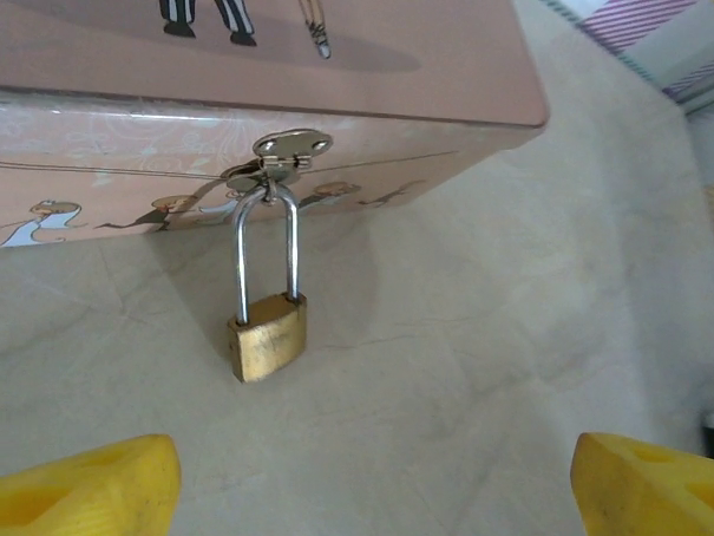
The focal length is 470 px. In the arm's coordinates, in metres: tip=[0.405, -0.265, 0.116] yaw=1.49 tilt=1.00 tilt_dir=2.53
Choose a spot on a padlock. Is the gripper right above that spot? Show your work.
Padlock: at (268, 337)
Going straight down, the gripper lands at: (211, 459)
Offset right in the image ≈ 0.008 m
Offset up in the image ≈ 0.040 m
Image right, in the arm's axes = (cos(yaw), sin(yaw)) = (cos(1.49), sin(1.49)) = (0.081, 0.997)
Image up, in the arm's axes = (-sin(yaw), cos(yaw)) = (-0.997, 0.081)
Move = offset right × image right + offset up × image up = 0.008 × (0.081, 0.997) + 0.040 × (-0.997, 0.081) = (-0.039, 0.011) m
Goal = tip + move = (0.405, -0.265) + (-0.039, 0.011) = (0.366, -0.254) m
Distance to move = √((-0.039)² + 0.011²) = 0.041 m
Lined up (within 0.02 m)? 0.041 ≥ 0.02, so no
